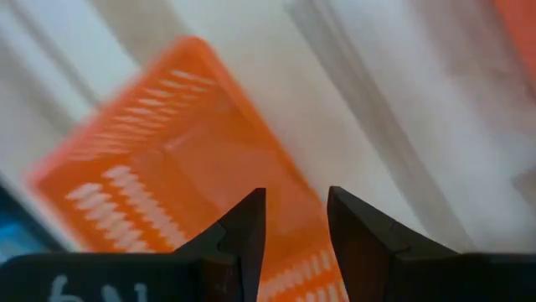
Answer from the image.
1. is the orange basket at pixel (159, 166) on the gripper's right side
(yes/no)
No.
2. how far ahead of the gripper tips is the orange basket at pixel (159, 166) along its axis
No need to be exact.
7 centimeters ahead.
